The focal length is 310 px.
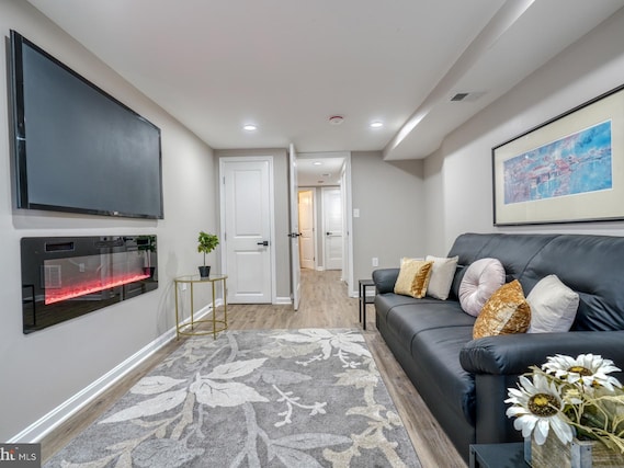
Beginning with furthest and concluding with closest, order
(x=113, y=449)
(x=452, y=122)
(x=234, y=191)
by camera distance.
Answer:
(x=234, y=191) → (x=452, y=122) → (x=113, y=449)

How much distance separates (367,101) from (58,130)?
230 centimetres

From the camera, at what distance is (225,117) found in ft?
10.2

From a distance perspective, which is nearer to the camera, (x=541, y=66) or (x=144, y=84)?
(x=541, y=66)

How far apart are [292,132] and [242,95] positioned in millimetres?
1062

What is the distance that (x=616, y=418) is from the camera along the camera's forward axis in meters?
0.71

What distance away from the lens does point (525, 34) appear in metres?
1.62

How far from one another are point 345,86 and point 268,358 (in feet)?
7.54

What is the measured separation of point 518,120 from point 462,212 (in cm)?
115

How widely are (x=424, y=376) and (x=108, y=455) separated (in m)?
1.61

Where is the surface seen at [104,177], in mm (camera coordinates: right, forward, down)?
(-1388, 2065, -383)

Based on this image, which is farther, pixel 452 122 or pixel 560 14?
pixel 452 122

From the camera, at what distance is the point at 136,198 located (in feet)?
7.92

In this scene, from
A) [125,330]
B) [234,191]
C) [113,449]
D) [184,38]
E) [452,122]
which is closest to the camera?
[113,449]

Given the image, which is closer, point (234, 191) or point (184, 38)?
point (184, 38)

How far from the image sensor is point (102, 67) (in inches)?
83.6

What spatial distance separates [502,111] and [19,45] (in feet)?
10.1

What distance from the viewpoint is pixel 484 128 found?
8.95ft

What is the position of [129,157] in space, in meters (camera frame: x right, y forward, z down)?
(-1.38, 2.34, -0.58)

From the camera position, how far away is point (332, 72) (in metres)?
2.28

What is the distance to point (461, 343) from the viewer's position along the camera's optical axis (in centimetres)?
154

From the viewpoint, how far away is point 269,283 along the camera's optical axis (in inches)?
172

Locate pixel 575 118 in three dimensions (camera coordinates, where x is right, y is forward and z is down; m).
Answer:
(1.50, 1.72, -0.66)
